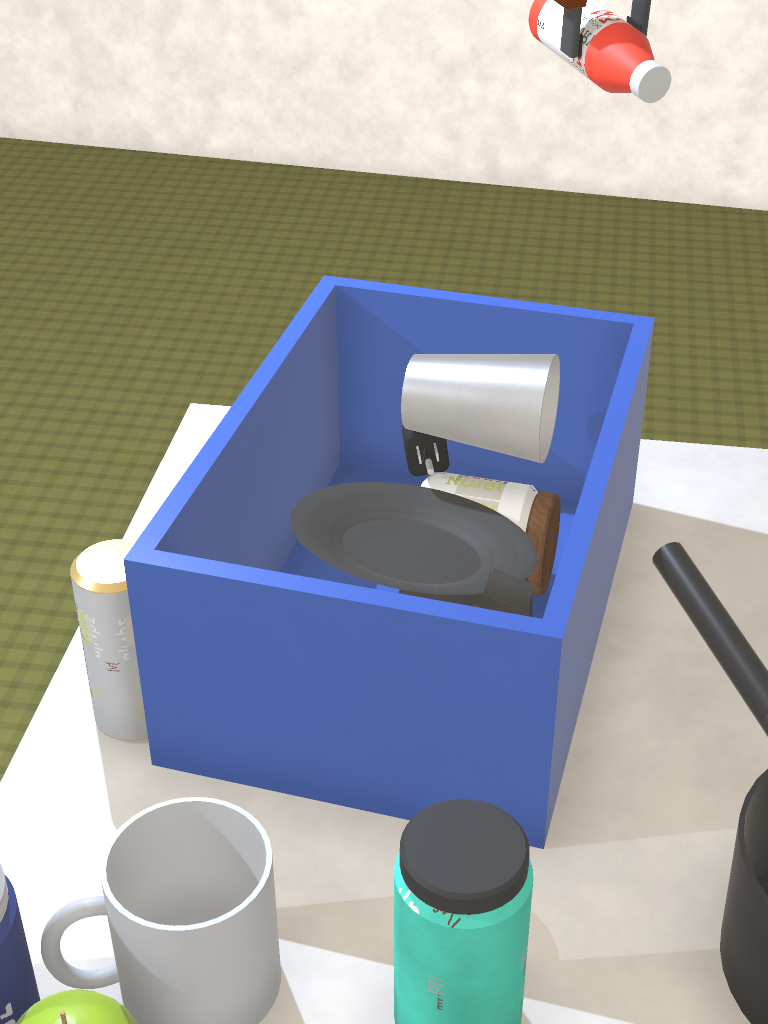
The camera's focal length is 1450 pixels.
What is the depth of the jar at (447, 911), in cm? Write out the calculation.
Actual size ≈ 6.7 cm
Edge pixels: (394, 911), (530, 911)
Size in pixels = 530 - 394 = 136 px
Distance from the camera = focal length × actual size / size in pixels = 1450 × 6.7 / 136 = 71.4 cm
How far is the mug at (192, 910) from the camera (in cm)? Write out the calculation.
Actual size ≈ 11.2 cm
Edge pixels: (58, 910), (275, 910)
Size in pixels = 275 - 58 = 217 px
Distance from the camera = focal length × actual size / size in pixels = 1450 × 11.2 / 217 = 74.8 cm
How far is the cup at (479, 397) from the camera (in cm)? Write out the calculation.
Actual size ≈ 6.3 cm
Edge pixels: (475, 445), (484, 354)
Size in pixels = √((484 - 475)² + (445 - 354)²) = 91 px
Distance from the camera = focal length × actual size / size in pixels = 1450 × 6.3 / 91 = 100.4 cm
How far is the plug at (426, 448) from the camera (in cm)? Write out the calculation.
Actual size ≈ 3.0 cm
Edge pixels: (405, 452), (446, 446)
Size in pixels = √((446 - 405)² + (452 - 446)²) = 41 px
Distance from the camera = focal length × actual size / size in pixels = 1450 × 3.0 / 41 = 106.1 cm
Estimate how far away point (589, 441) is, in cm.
114.8
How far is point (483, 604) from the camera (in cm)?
98.9
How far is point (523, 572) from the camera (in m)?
0.939
